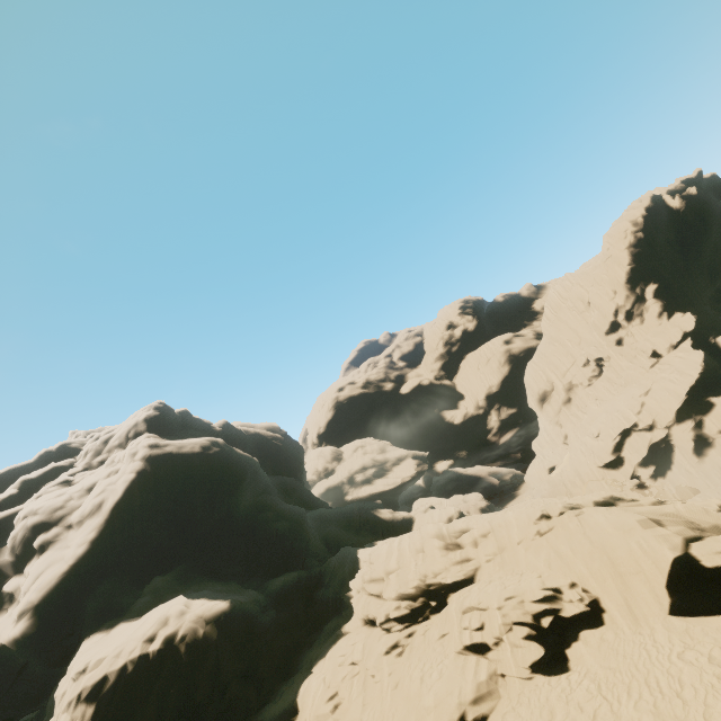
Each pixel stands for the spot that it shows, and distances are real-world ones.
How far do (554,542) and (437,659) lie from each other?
26.5 ft

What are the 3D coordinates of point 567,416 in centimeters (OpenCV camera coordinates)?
(4075, 1099, 7106)

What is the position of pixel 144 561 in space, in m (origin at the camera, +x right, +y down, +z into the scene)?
(-18.42, 17.17, 30.78)

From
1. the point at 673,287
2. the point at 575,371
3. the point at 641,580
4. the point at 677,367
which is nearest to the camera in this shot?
the point at 641,580

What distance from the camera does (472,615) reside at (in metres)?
17.0

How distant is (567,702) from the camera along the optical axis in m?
11.9

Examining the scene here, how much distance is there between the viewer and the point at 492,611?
16.3 meters

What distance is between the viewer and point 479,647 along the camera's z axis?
51.5ft

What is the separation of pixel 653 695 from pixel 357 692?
493 inches

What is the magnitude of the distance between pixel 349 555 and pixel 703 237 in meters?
62.8

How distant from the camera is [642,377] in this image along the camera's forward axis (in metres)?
51.1

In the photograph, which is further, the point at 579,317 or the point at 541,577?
the point at 579,317

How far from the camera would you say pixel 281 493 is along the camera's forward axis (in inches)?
2025

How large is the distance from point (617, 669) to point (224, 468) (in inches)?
1409

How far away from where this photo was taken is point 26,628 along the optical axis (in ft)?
76.6

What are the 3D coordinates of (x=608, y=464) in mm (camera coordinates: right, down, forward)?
(35142, 14742, 51000)

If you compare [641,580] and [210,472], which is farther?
[210,472]

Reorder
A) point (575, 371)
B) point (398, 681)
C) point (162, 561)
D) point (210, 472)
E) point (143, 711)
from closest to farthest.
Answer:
point (398, 681) → point (143, 711) → point (162, 561) → point (210, 472) → point (575, 371)

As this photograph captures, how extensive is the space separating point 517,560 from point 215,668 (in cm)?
1770

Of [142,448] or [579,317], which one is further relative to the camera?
[579,317]

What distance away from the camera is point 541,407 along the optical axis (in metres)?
76.9

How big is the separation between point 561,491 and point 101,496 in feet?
194

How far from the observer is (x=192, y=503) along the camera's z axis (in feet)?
113
